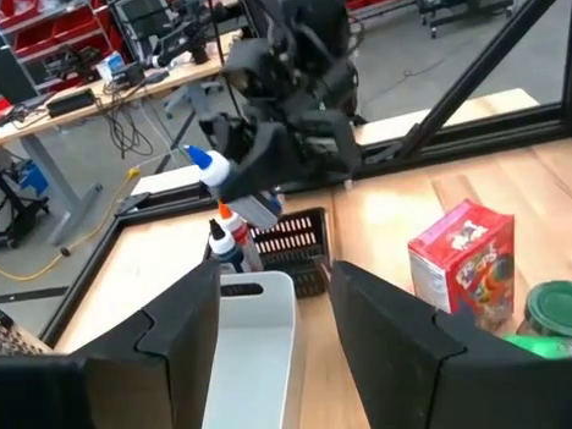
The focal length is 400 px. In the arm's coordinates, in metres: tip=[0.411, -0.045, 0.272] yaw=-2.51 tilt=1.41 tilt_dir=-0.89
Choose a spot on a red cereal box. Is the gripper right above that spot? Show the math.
Red cereal box: pixel (462, 265)
Where the gripper would land: below the image
Offset right in the image ≈ 0.116 m
Offset up in the image ≈ 0.153 m
Image right, in the arm's axes = (cos(yaw), sin(yaw)) = (cos(-2.51), sin(-2.51)) = (-0.807, -0.590)
Image up, in the arm's axes = (-sin(yaw), cos(yaw)) = (0.590, -0.807)
Move = offset right · image right + offset up · image up = 0.116 · (-0.807, -0.590) + 0.153 · (0.590, -0.807) = (-0.003, -0.192) m
Target = tip + move = (0.411, -0.045) + (-0.003, -0.192) = (0.408, -0.237) m
Distance to move = √((-0.003)² + (-0.192)²) = 0.192 m
Lined up (within 0.02 m)? 0.192 ≥ 0.02, so no
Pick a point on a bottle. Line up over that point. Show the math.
Bottle: pixel (251, 249)
Where the gripper would land: below the image
Offset right in the image ≈ -0.062 m
Offset up in the image ≈ 0.310 m
Image right, in the arm's axes = (cos(yaw), sin(yaw)) = (cos(-2.51), sin(-2.51)) = (-0.807, -0.590)
Image up, in the arm's axes = (-sin(yaw), cos(yaw)) = (0.590, -0.807)
Move = offset right · image right + offset up · image up = -0.062 · (-0.807, -0.590) + 0.310 · (0.590, -0.807) = (0.233, -0.214) m
Target = tip + move = (0.411, -0.045) + (0.233, -0.214) = (0.644, -0.259) m
Distance to move = √(0.233² + (-0.214)²) = 0.316 m
Lined up before moving (within 0.02 m)? 0.316 ≥ 0.02, so no
